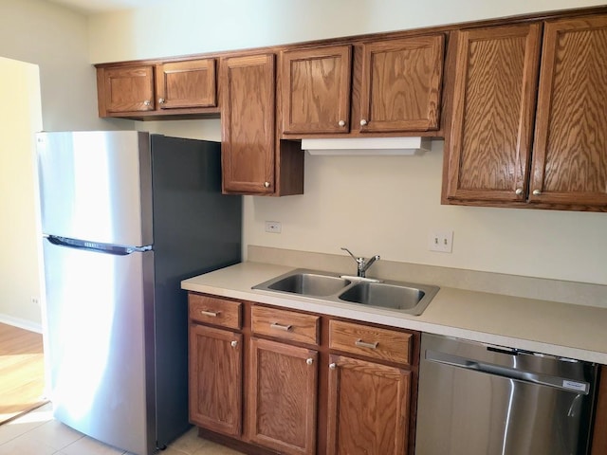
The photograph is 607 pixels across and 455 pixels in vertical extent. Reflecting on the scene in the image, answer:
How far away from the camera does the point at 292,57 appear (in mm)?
2186

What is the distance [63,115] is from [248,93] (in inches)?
47.8

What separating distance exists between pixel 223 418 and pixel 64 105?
2.08 metres

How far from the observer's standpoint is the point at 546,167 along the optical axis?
1.72 meters

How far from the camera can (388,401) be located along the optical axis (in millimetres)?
1813

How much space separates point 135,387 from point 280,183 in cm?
129

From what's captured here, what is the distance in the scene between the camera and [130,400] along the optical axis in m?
2.16

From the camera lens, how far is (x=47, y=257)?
2344mm

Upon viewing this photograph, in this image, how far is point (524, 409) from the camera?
1588 mm

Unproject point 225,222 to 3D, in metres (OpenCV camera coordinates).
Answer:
(-0.49, -0.03, 2.62)

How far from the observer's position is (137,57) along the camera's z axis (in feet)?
8.63

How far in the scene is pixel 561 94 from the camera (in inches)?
65.7

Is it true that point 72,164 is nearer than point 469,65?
No

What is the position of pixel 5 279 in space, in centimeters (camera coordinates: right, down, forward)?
(-274, 47, 387)

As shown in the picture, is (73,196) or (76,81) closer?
(73,196)

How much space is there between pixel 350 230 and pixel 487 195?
0.84 m

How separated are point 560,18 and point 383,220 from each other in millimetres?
1196

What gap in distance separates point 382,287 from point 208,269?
3.32 feet

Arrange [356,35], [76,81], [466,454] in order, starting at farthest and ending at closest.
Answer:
1. [76,81]
2. [356,35]
3. [466,454]

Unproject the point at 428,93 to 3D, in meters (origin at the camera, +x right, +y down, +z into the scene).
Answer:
(0.56, -0.60, 1.90)

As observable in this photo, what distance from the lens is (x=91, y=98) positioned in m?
2.77

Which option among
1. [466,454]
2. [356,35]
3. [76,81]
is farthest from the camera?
[76,81]

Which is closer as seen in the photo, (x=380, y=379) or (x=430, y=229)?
(x=380, y=379)
